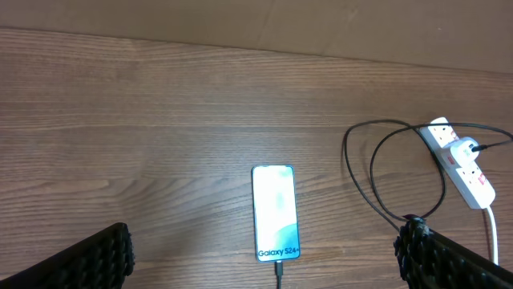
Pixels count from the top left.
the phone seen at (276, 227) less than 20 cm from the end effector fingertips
no

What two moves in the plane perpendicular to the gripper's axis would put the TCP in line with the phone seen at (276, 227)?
3.3 cm right; 24.7 cm down

